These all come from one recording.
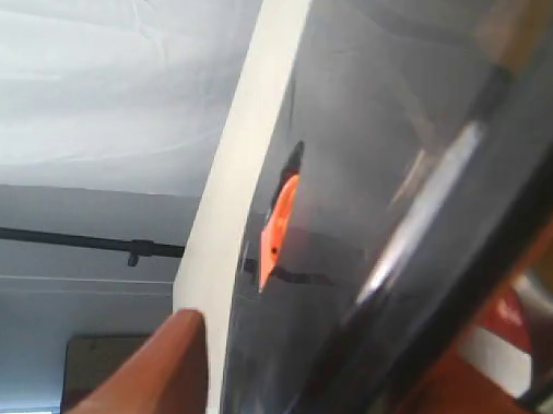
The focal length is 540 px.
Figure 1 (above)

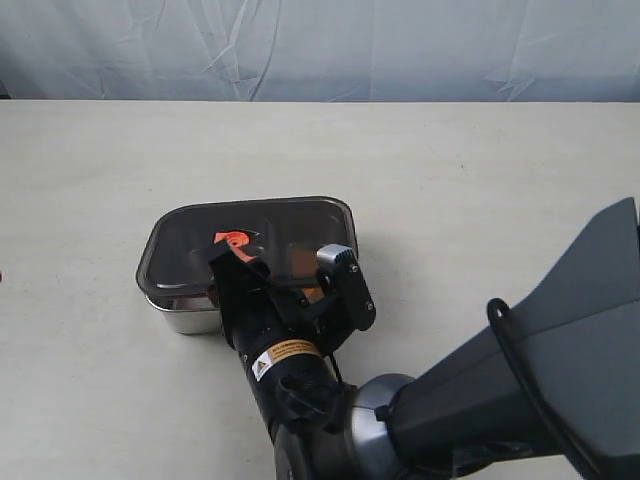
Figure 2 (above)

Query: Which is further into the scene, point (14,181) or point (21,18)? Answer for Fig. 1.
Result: point (14,181)
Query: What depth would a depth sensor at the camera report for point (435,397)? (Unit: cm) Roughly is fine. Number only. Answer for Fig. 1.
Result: 8
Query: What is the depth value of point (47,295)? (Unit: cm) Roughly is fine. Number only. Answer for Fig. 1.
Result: 162
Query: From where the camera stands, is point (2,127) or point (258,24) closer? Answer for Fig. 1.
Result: point (258,24)
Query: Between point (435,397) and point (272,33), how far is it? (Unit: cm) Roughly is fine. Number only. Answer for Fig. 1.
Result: 46
